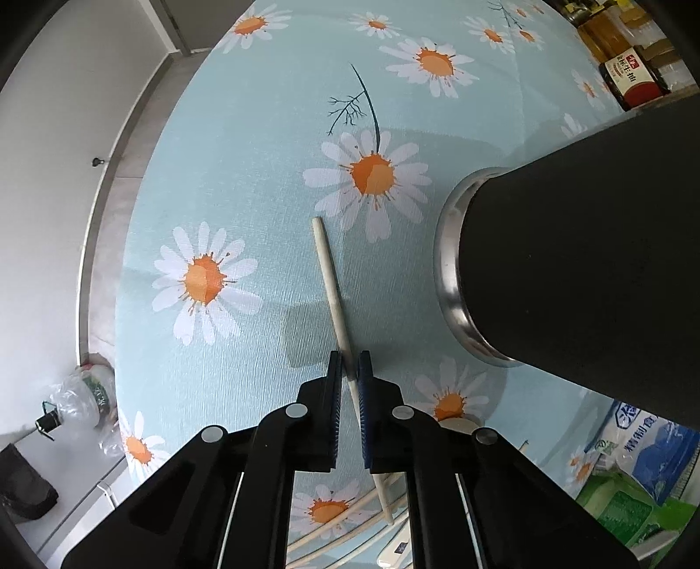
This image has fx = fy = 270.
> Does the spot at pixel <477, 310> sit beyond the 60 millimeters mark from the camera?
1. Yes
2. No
1
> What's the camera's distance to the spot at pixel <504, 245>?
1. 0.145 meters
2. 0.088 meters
2
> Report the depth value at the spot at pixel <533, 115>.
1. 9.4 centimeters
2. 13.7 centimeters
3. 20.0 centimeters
2
